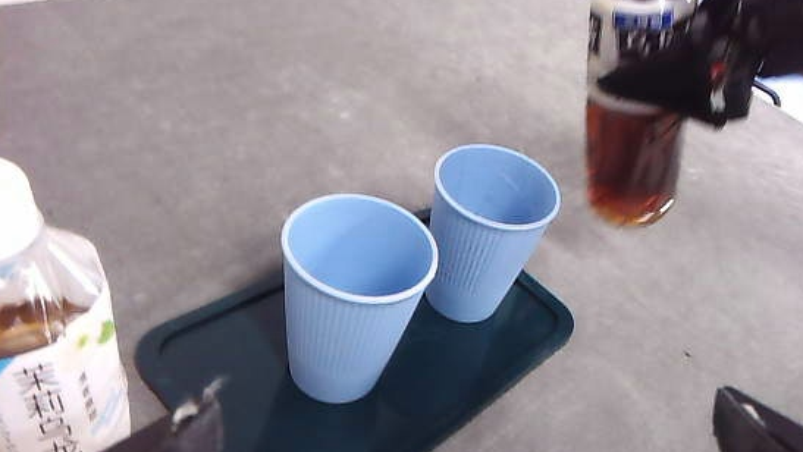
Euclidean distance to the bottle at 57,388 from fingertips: 0.167 metres
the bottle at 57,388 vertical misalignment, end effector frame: 0.048 metres down
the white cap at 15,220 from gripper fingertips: 0.155 metres
